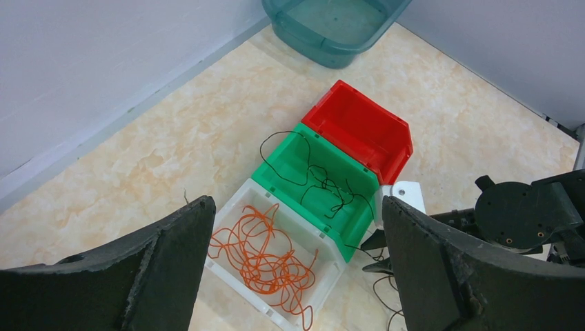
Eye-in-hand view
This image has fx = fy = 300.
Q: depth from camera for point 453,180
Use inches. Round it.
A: about 22 in
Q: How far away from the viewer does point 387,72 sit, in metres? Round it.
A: about 0.65 m
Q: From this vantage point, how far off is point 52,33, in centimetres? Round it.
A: about 35 cm
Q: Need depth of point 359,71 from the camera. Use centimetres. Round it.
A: about 64 cm
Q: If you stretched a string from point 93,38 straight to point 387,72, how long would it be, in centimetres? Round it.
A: about 54 cm
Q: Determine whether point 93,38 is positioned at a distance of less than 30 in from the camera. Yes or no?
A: yes
